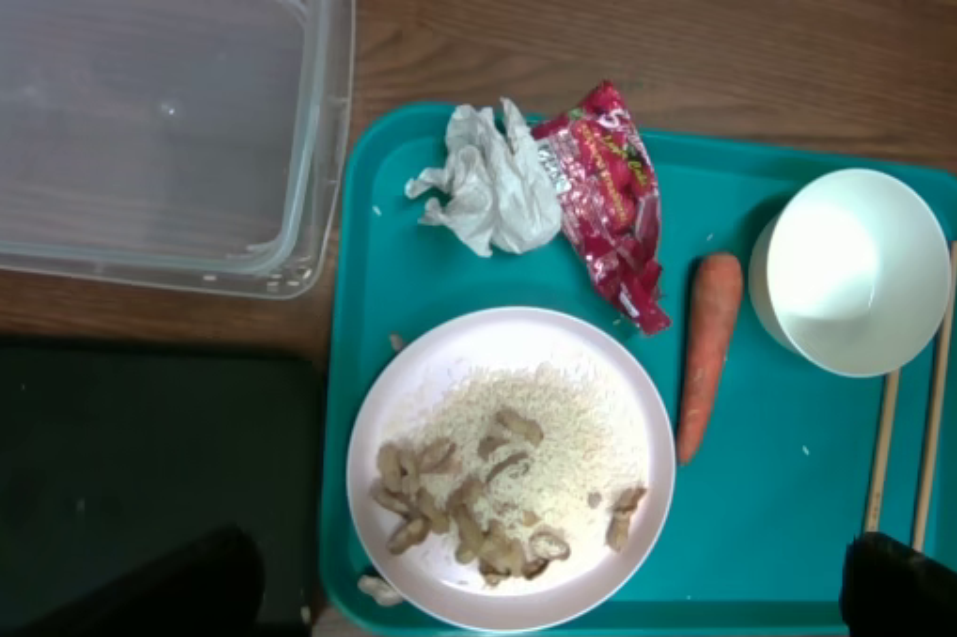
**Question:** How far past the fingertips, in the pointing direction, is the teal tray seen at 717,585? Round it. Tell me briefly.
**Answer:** Still 21 centimeters.

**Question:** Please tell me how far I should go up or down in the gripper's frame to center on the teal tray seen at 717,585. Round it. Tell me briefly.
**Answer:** 24 centimeters down in the wrist view.

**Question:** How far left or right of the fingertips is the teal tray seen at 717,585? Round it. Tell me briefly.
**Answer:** That's 10 centimeters to the right.

